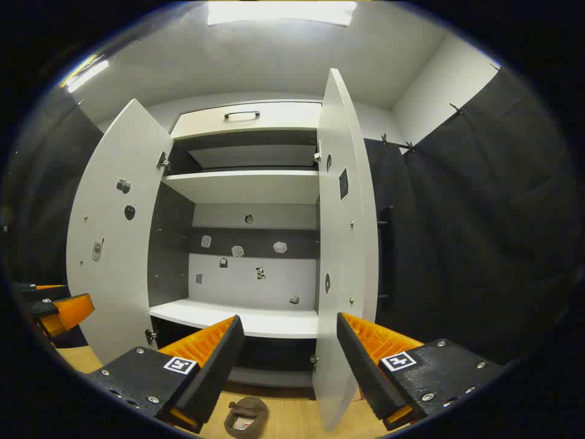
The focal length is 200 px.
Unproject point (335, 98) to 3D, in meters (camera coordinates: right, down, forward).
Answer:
(0.079, -0.246, 0.281)

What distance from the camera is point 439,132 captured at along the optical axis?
68.4cm

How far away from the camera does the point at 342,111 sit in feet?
0.801

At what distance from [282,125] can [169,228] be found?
20.10 inches

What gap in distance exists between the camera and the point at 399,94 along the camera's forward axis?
1219mm

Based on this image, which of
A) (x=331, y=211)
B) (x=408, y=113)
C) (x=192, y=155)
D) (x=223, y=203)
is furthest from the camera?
(x=408, y=113)

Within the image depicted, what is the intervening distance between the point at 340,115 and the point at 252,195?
0.471 meters

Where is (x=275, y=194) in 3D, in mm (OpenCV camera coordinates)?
(-57, -99, 664)

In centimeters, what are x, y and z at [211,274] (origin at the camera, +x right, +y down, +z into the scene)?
(-31.3, 24.0, 67.6)

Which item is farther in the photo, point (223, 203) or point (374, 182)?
point (374, 182)

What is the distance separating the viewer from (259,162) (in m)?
0.728

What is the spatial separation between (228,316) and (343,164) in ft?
1.776

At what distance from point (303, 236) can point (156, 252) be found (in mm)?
519

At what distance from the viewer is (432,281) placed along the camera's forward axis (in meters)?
0.700

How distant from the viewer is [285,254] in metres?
0.715

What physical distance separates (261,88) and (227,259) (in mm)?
1729

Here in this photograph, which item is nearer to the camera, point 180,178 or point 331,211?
point 331,211

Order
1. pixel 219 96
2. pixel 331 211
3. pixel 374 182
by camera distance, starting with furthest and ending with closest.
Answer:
pixel 219 96 > pixel 374 182 > pixel 331 211

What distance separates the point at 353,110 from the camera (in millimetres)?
236

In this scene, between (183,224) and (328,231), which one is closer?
(328,231)

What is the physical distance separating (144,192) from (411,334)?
1.246 m

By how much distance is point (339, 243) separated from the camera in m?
0.262

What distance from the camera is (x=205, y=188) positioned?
58.0cm
